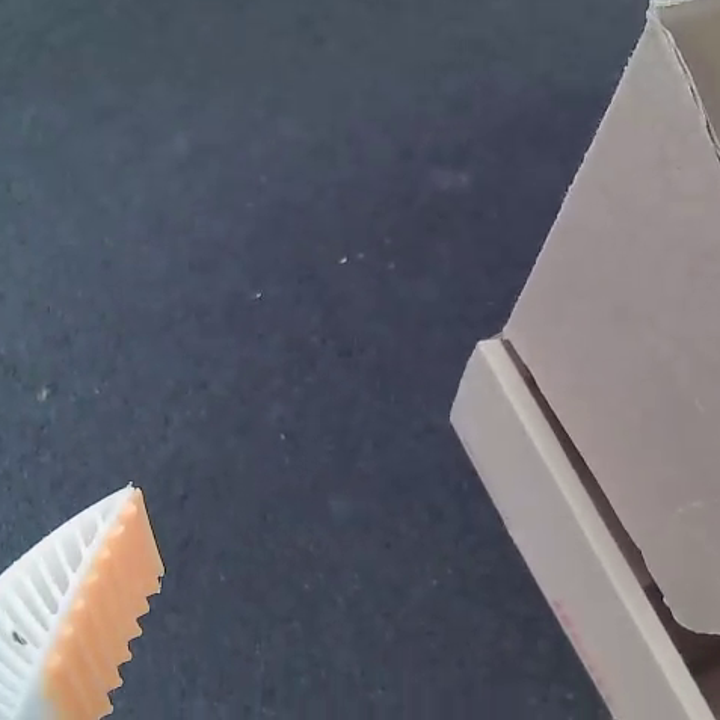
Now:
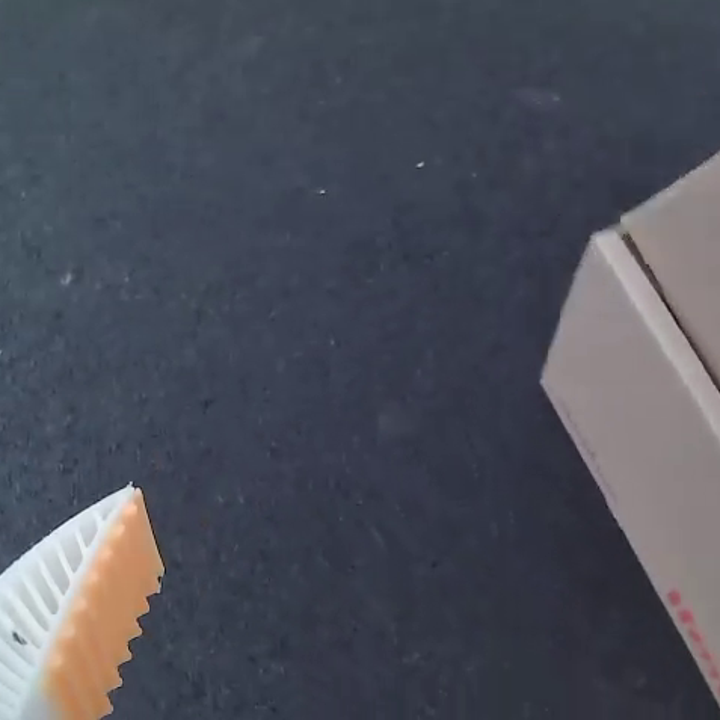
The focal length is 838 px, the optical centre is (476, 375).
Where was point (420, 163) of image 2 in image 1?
[343, 259]
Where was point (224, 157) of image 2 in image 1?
[168, 265]
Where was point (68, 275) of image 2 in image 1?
[44, 390]
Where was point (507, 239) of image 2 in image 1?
[429, 326]
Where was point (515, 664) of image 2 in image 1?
[464, 697]
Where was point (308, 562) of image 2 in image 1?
[286, 628]
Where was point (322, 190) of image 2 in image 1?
[258, 291]
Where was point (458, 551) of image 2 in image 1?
[408, 609]
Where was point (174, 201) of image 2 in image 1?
[129, 312]
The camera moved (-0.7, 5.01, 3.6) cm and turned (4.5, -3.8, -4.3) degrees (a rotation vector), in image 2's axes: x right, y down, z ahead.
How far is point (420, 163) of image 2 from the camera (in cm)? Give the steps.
Same point in image 1: (343, 259)
Lens distortion: small
Corrected for the turn = (343, 259) rotated by (-4.5, 3.8, 4.3) degrees = (407, 319)
Parallax in y = 319 − 163 = 156 px
Pixels from centre = 319 − 375 = -56 px
Depth = (focal length × move down − pixels from centre × move ahead) / parallax = (838 × 5.01 − (-56) × 3.6) / 156 = (4198.38 − (-201.6)) / 156 = 4399.98 / 156 = 28.2 cm
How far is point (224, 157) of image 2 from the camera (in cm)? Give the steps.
Same point in image 1: (168, 265)
Lens distortion: too large to triangulate
Depth ≈ 27.3 cm
